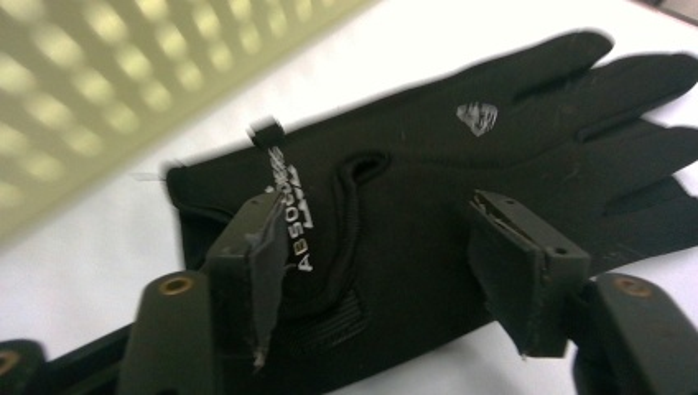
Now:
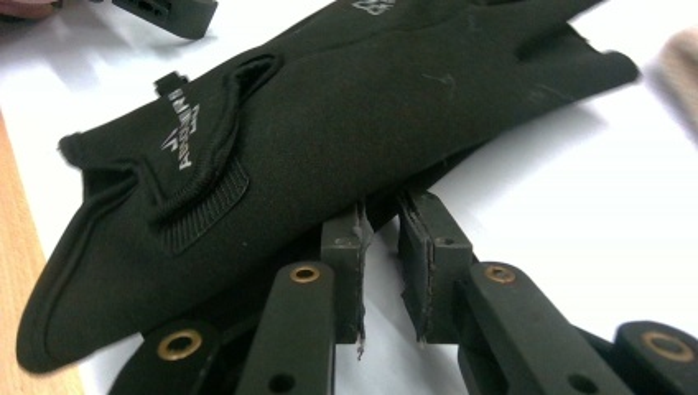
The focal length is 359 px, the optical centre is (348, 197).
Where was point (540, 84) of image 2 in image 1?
moved
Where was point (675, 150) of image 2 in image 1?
out of view
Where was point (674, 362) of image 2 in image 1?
on the gripper
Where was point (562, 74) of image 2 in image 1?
moved
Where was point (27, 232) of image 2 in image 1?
out of view
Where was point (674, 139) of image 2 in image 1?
out of view
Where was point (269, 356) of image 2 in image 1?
on the gripper
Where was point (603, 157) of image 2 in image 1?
out of view
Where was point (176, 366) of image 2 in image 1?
on the gripper
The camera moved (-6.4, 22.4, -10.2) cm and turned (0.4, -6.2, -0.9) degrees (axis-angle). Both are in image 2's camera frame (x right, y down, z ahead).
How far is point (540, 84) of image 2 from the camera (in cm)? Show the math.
Match in image 1: it moved, so can't triangulate
Depth by eye ≈ 9.7 cm
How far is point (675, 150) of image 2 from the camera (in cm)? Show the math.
Match in image 1: out of view, so can't triangulate
Depth by eye ≈ 11.8 cm
